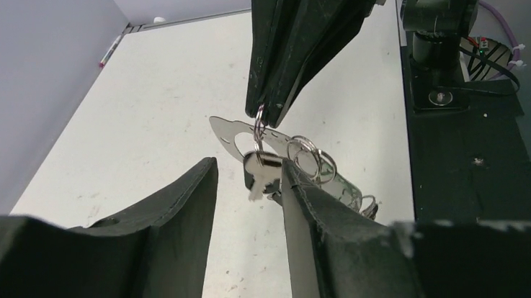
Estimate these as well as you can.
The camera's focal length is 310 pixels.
Q1. Report the depth value at the key near [266, 170]. Tell me briefly.
A1. Estimated at 17.2 cm.

Q2. hand lined up w/ the key near [266, 170] to within 4 cm? Return a boolean.
A2. True

